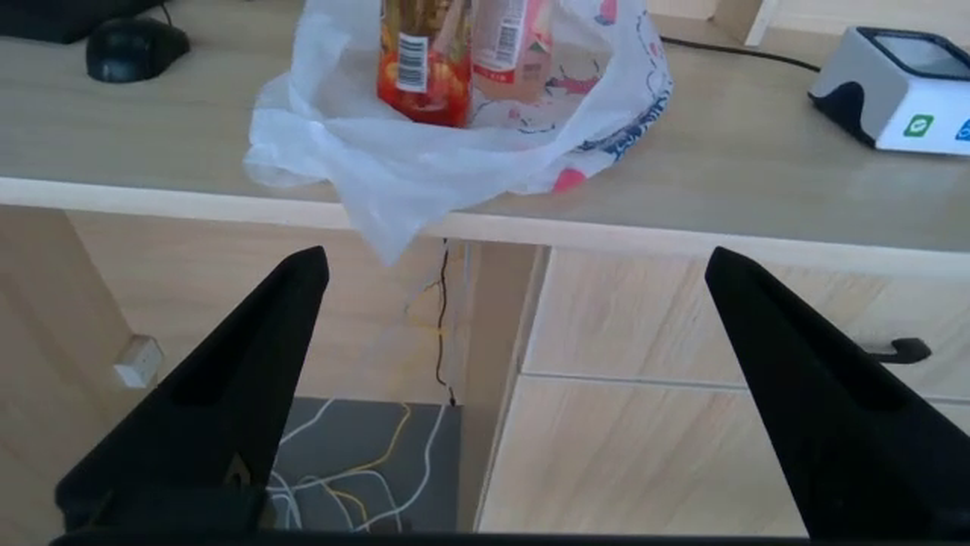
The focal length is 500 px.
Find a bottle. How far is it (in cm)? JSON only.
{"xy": [426, 25], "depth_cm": 29.7}
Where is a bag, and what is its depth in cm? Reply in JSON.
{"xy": [413, 172], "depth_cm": 24.9}
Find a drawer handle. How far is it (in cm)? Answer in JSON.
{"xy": [911, 348], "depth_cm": 36.9}
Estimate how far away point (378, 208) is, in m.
0.247
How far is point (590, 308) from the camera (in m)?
0.345
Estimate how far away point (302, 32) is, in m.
0.309
